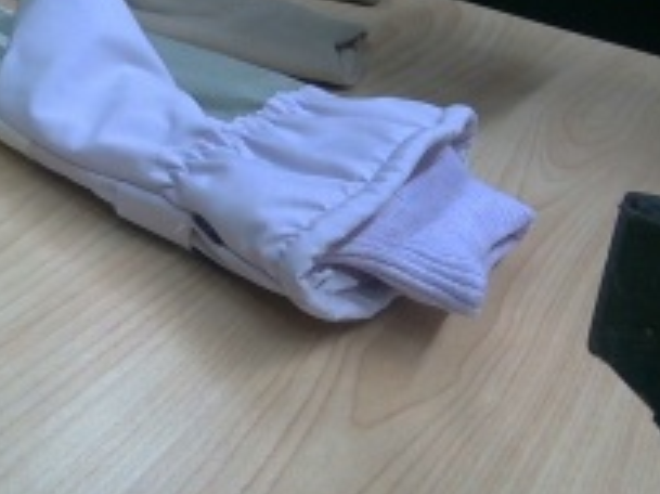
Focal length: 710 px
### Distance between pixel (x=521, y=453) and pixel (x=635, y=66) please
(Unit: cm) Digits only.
32.1

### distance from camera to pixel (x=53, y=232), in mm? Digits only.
205

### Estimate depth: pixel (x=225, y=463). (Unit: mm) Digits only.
156

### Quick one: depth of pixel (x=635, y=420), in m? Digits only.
0.196

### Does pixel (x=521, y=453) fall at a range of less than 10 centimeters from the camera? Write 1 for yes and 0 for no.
0

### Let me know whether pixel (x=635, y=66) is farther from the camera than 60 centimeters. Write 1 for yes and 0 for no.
0

